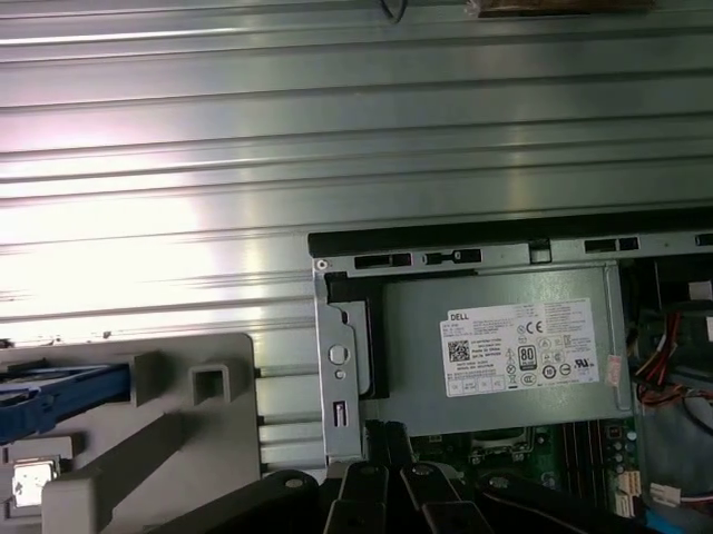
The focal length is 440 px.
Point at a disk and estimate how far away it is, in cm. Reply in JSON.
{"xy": [56, 395], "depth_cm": 24.6}
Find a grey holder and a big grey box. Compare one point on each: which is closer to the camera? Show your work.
Grey holder: at (167, 446), depth ≈ 33.4 cm
Big grey box: at (490, 345), depth ≈ 21.7 cm
Compare the depths: 21.7 < 33.4
Closer: big grey box
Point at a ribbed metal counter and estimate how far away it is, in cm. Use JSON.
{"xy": [334, 134], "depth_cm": 38.2}
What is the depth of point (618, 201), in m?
0.385
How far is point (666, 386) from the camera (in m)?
0.343
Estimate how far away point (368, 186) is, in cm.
38.0
